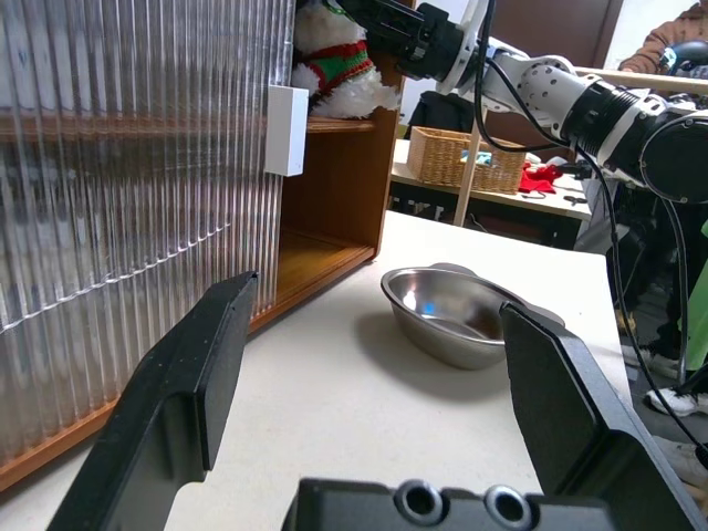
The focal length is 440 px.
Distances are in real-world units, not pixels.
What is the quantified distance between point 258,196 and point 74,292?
0.428ft

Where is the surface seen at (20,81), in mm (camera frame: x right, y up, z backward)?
(-120, 68, -156)

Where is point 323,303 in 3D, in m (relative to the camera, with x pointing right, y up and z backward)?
(-0.029, -0.035, -0.427)

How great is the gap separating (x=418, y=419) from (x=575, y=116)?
278 millimetres

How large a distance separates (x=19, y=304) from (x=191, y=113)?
120 millimetres

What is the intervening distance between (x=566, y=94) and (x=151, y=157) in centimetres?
32.9

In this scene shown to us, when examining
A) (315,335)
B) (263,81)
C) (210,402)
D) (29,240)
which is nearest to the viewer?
(210,402)

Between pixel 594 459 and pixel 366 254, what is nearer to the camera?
pixel 594 459

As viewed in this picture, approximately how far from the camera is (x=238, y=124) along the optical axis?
0.851ft

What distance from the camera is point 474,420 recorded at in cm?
28.6

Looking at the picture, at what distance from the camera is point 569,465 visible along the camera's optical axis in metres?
0.076

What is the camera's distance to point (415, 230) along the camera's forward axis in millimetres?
694

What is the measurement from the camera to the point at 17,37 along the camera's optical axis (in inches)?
5.98

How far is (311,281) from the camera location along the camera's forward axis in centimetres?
40.9

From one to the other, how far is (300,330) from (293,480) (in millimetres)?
161

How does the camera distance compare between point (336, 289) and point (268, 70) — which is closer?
point (268, 70)

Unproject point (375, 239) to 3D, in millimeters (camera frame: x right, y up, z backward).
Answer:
(26, 34, -521)

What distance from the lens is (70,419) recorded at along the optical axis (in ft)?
0.692

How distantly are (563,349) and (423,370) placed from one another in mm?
263

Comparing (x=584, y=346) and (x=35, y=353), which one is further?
(x=35, y=353)

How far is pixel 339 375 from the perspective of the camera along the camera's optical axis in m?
0.322

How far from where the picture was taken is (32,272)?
17.6 centimetres

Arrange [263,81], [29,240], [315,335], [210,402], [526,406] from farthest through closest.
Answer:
[315,335] > [263,81] > [29,240] > [526,406] > [210,402]
